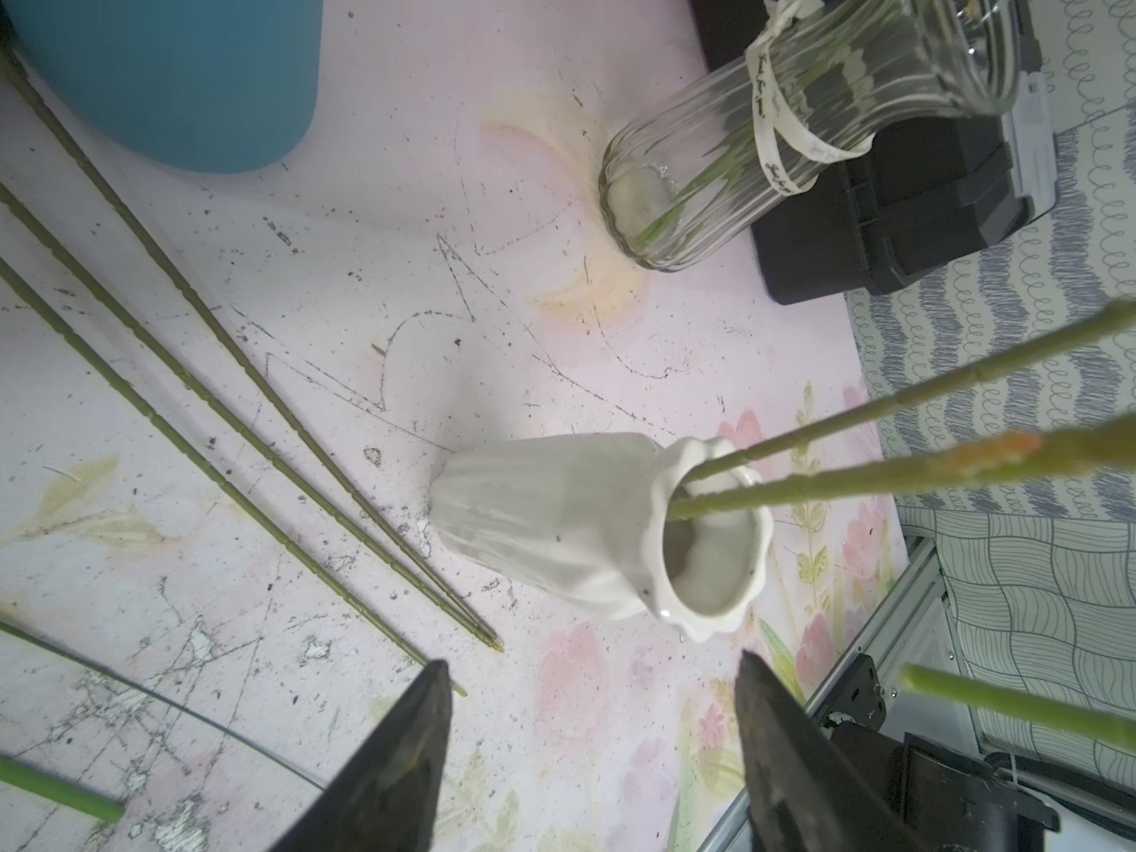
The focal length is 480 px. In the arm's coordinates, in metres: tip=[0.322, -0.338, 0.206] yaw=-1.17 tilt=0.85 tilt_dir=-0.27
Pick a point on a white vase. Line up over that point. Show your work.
White vase: pixel (549, 516)
Where the gripper would land: (384, 570)
Offset right in the image ≈ 0.019 m
Offset up in the image ≈ 0.029 m
Image right, in the arm's axes = (cos(yaw), sin(yaw)) = (cos(-1.17), sin(-1.17)) = (0.390, -0.921)
Image up, in the arm's axes = (-sin(yaw), cos(yaw)) = (0.921, 0.390)
Move = offset right × image right + offset up × image up = 0.019 × (0.390, -0.921) + 0.029 × (0.921, 0.390) = (0.034, -0.006) m
New position = tip + move = (0.322, -0.338) + (0.034, -0.006) = (0.356, -0.344) m
Length of the move = √(0.034² + (-0.006)²) = 0.035 m
Already lined up (within 0.02 m)? 0.035 ≥ 0.02, so no
